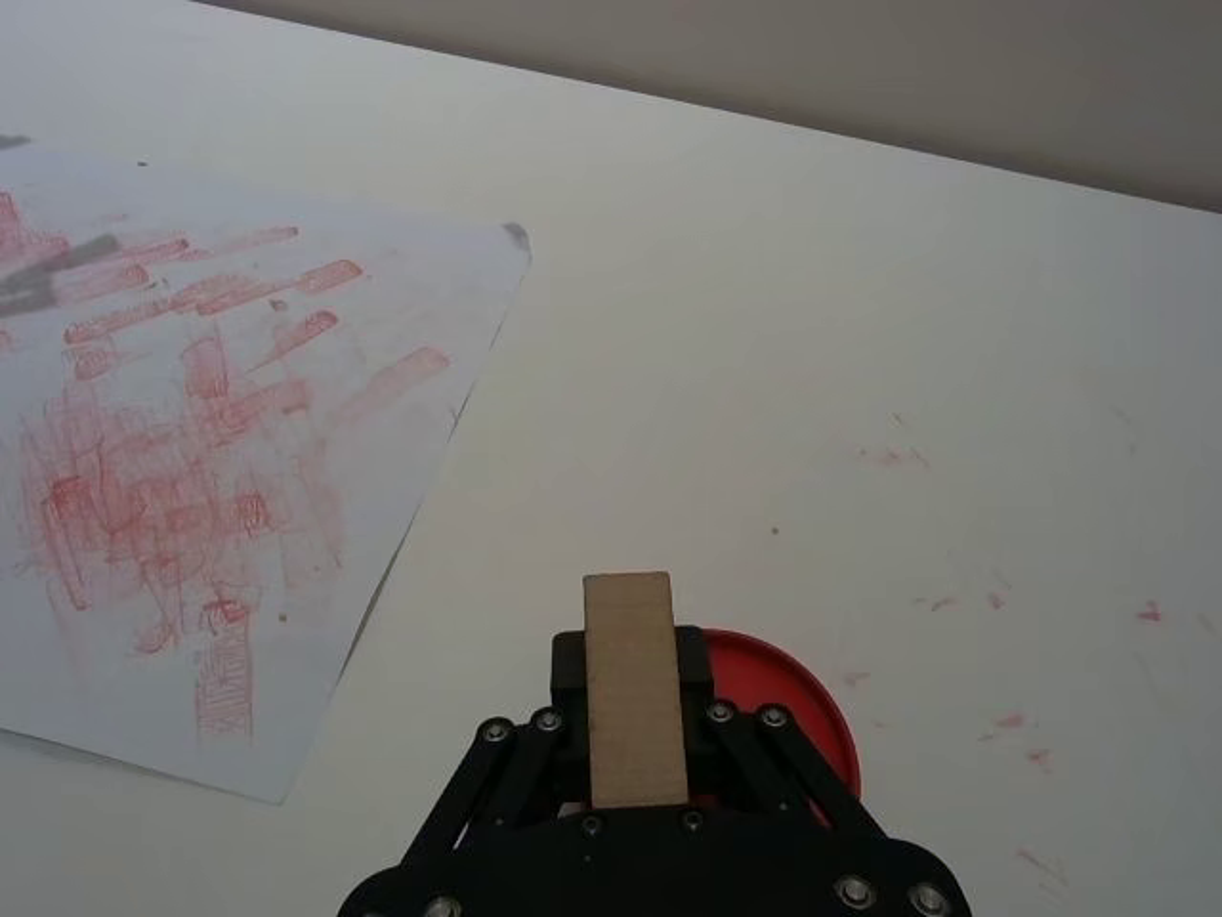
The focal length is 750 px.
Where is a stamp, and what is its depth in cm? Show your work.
Position in the image: (631, 690)
Edges: (589, 691), (679, 687)
Size in pixels = √((679 − 589)² + (691 − 687)²) = 90 px
True size ≈ 1.7 cm
Distance from the camera = focal length × true size ÷ size in pixels = 750 × 1.7 ÷ 90 = 14.2 cm
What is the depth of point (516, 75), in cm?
33.5
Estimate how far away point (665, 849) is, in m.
0.104
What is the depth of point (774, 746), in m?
0.138
